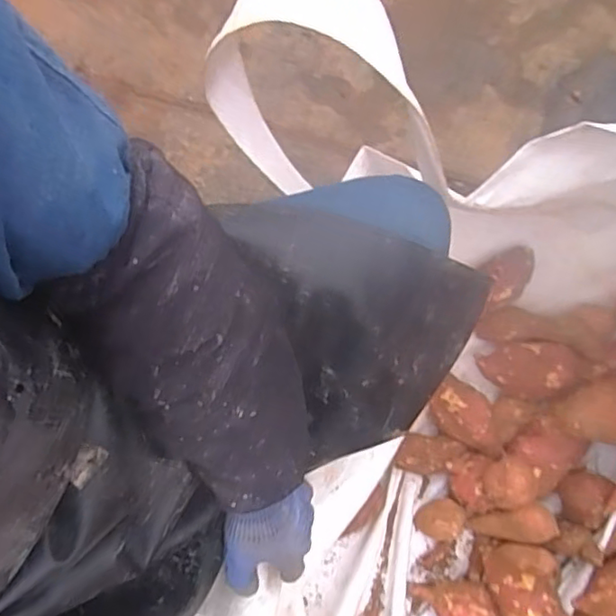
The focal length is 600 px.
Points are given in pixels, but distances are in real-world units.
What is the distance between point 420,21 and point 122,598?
3.934 feet

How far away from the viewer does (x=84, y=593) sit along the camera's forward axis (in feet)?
1.35

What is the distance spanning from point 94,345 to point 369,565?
56.4cm

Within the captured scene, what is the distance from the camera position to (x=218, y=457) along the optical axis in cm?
44.2

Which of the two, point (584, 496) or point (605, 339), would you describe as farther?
point (605, 339)

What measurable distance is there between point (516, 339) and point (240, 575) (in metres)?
0.55

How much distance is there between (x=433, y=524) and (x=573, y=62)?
3.152ft

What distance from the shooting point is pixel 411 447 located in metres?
0.81

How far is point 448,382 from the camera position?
2.816 feet

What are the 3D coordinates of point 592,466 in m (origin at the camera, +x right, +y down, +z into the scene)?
(0.394, 0.226, 0.816)

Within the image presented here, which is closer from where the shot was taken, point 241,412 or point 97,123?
point 97,123

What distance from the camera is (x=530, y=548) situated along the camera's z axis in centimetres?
78.2

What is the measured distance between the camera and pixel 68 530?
38.9 cm

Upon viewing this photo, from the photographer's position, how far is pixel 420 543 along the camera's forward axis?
32.35 inches

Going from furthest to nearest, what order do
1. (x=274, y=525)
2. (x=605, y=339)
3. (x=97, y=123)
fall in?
(x=605, y=339) → (x=274, y=525) → (x=97, y=123)

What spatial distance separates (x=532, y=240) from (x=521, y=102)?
1.679 feet

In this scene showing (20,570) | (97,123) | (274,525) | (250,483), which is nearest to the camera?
(97,123)

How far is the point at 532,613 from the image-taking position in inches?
26.23

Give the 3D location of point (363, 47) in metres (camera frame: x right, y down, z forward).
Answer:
(0.044, -0.206, 0.524)

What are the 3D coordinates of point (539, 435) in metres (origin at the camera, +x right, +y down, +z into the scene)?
(0.324, 0.184, 0.827)

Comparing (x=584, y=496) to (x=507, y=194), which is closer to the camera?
(x=507, y=194)

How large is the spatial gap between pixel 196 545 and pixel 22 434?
12.22 inches

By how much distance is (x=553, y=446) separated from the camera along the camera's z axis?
81.2 centimetres
